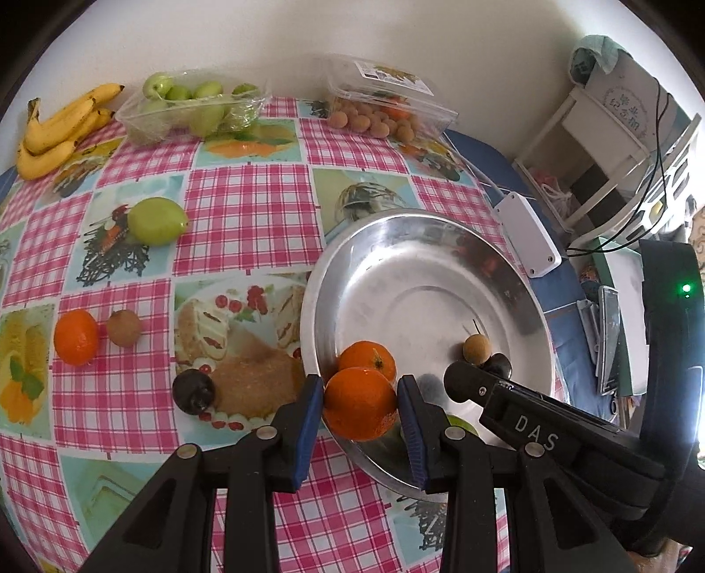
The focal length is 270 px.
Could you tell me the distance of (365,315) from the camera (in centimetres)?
20.6

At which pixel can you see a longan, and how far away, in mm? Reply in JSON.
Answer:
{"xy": [124, 327], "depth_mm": 126}

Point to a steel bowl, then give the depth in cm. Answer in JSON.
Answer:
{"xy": [397, 247], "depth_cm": 23.3}

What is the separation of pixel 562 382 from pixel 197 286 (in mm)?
389

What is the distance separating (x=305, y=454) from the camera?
77mm

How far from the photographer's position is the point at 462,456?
0.210 feet

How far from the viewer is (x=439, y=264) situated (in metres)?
0.250

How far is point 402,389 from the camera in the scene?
0.362 ft

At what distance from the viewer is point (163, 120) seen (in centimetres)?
17.8

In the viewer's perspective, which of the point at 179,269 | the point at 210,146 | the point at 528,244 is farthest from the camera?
the point at 528,244

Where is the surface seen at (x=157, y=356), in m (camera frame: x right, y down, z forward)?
(-0.136, 0.032, 0.146)

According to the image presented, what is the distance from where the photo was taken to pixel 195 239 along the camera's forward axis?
0.617ft

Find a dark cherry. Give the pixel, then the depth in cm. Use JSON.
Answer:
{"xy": [194, 391], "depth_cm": 13.0}

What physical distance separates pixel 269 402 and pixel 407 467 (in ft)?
0.329

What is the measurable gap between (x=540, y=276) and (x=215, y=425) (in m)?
0.394

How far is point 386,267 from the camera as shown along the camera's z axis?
228 millimetres

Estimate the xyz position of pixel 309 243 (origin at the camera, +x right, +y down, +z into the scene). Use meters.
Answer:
(-0.040, -0.056, 0.219)

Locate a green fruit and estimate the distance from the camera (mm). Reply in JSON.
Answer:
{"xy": [155, 221], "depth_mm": 150}

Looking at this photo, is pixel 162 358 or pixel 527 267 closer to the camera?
pixel 162 358

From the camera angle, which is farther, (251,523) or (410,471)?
(410,471)

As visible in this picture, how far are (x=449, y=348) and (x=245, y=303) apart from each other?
167 mm
